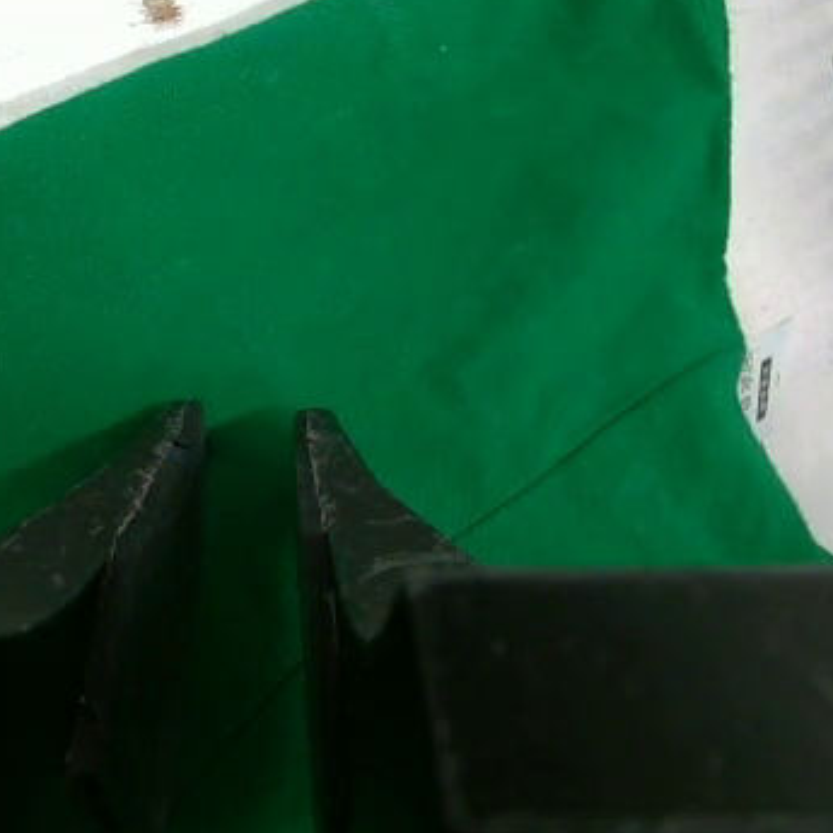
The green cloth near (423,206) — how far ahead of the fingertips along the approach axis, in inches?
2.0 in.
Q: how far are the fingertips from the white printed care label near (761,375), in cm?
14.5 cm.
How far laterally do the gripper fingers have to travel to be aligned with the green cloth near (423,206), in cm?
3.3 cm right.
